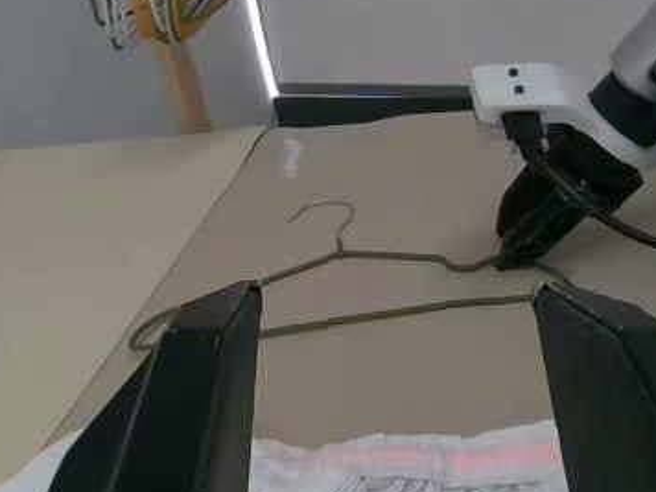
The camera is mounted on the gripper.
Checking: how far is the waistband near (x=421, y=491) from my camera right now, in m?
roughly 0.329 meters
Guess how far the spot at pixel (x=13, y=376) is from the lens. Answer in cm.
roughly 48.0 centimeters
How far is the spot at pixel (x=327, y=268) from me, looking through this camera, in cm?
roughly 51.9 centimeters
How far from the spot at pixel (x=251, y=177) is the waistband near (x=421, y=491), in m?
roughly 0.420 meters
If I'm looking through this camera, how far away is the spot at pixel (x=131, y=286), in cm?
roughly 55.2 centimeters
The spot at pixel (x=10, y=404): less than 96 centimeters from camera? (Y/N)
Y
